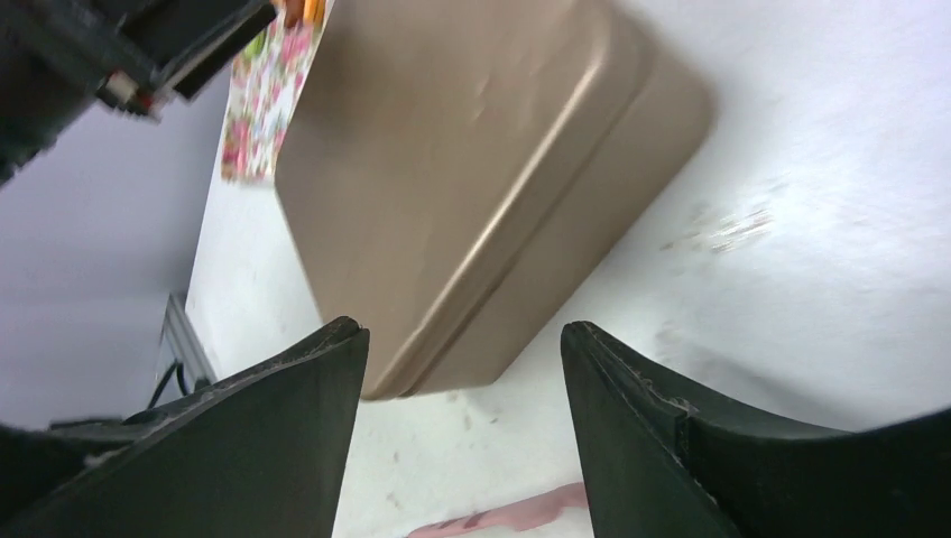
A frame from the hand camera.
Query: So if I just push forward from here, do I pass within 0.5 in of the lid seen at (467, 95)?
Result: no
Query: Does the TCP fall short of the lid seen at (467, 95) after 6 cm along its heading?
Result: yes
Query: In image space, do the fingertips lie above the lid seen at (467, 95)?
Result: no
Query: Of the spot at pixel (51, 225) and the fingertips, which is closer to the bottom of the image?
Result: the fingertips
